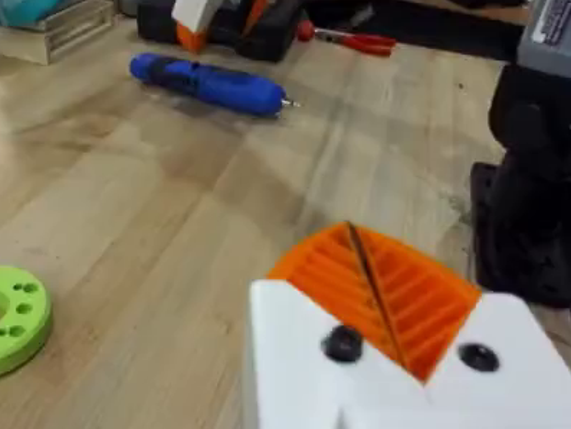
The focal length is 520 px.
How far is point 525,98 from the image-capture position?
42.1 centimetres

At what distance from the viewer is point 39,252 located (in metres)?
0.398

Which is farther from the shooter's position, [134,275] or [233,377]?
[134,275]

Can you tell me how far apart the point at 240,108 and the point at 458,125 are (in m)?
0.281

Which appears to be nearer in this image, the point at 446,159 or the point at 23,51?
the point at 446,159

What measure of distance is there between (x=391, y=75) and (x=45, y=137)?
511 millimetres

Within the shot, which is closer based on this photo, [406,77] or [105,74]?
[105,74]

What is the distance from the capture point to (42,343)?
0.325m

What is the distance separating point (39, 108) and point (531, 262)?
53.0 cm

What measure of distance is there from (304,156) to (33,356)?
1.159 feet

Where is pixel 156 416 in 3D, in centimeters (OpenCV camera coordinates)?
(-7.7, 12.1, 30.4)

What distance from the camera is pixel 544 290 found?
0.440m

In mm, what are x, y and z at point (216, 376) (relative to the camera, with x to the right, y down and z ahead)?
(-45, 105, 334)

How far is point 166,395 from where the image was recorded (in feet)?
1.039

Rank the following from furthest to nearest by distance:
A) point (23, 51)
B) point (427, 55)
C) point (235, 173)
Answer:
1. point (427, 55)
2. point (23, 51)
3. point (235, 173)

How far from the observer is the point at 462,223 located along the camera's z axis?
1.708ft

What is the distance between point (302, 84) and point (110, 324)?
48.9 centimetres

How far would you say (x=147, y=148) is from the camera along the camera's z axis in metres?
0.546

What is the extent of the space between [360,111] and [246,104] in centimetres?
16.2

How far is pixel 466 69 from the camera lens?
0.876 metres

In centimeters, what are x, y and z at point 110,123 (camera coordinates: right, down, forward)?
(-20.0, -10.5, 58.1)

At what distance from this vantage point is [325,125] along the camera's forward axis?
64.8 cm

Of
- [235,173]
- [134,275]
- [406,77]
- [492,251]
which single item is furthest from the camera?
[406,77]
